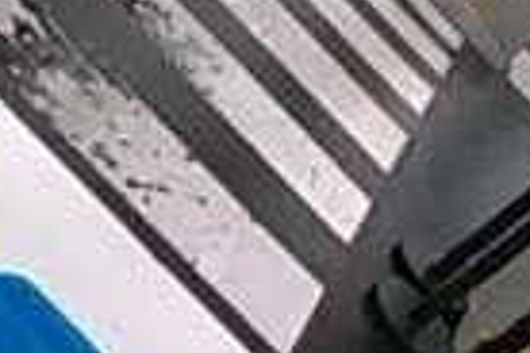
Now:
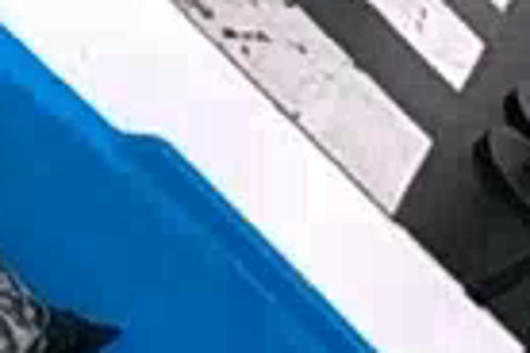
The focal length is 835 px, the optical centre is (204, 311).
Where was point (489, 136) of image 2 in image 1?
[379, 284]
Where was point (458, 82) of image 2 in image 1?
[348, 235]
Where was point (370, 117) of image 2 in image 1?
[265, 264]
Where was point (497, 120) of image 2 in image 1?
[385, 270]
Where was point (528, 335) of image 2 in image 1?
out of view
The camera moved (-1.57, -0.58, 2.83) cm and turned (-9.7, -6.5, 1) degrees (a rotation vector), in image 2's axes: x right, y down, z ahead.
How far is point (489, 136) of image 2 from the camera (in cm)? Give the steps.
Match in image 1: (379, 284)
Lens distortion: small
With the camera's turn undone = (379, 284) rotated by (9.7, 6.5, -1) degrees = (484, 133)
Disparity in x = 484 - 489 = -5 px, too small to triangulate
Estimated depth ≈ 228.7 cm
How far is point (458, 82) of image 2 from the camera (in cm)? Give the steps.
Match in image 1: (348, 235)
Lens distortion: small
With the camera's turn undone = (348, 235) rotated by (9.7, 6.5, -1) degrees = (452, 81)
Disparity in x = 452 - 458 = -6 px, too small to triangulate
Estimated depth ≈ 240.2 cm
